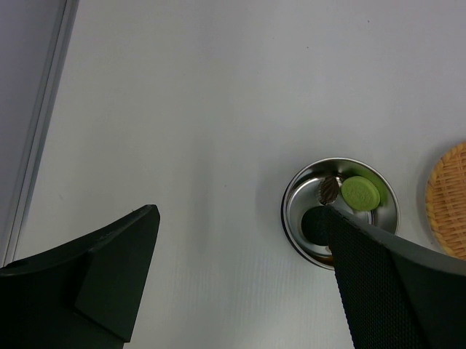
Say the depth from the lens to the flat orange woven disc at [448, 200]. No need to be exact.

The flat orange woven disc at [448, 200] sits 13 inches from the camera.

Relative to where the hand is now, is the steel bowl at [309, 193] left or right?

To reach the steel bowl at [309, 193], the hand has to go right.

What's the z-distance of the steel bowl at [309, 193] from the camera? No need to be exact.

The camera is separated from the steel bowl at [309, 193] by 14 inches.

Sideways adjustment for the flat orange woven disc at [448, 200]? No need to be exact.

I need to move sideways to line up with the flat orange woven disc at [448, 200], and the move is 10 inches right.

